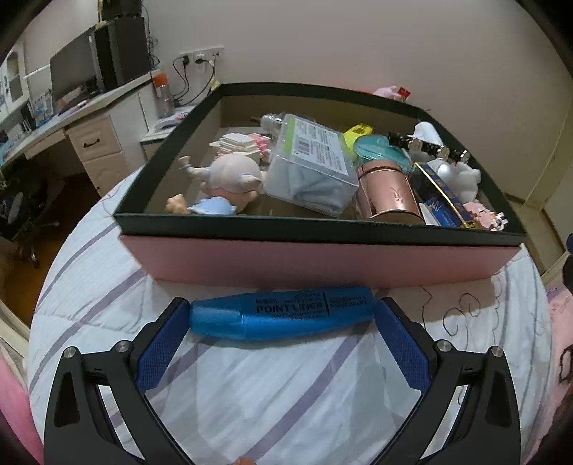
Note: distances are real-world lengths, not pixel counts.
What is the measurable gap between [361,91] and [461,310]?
50.17 inches

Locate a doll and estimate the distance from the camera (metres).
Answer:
(222, 182), 0.130 metres

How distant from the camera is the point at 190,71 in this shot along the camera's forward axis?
2.848 ft

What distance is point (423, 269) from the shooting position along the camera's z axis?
0.108 metres

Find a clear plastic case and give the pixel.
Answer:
(310, 166)

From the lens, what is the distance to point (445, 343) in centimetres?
6.1

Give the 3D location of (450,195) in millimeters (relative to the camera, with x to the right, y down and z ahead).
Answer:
(120, -29, 122)

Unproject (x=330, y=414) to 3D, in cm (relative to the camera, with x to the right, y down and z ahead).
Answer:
(2.5, 9.0, 8.2)

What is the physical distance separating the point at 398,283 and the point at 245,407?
0.113 metres

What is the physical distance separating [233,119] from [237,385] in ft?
0.905

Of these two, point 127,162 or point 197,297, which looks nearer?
point 197,297

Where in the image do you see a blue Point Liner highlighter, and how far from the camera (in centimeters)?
[283, 317], 10.5 centimeters

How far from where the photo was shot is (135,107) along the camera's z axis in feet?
2.374

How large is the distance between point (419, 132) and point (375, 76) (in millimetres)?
1132

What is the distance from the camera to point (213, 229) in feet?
0.293

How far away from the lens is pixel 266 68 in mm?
911

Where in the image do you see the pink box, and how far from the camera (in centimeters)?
(322,263), 10.4 centimeters

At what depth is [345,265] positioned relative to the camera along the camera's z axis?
0.106 m

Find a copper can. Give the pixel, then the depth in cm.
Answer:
[389, 197], 11.3 cm

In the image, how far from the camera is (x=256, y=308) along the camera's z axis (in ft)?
0.349

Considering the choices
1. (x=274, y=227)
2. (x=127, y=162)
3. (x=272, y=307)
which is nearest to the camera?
(x=274, y=227)

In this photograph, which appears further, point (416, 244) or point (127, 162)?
point (127, 162)
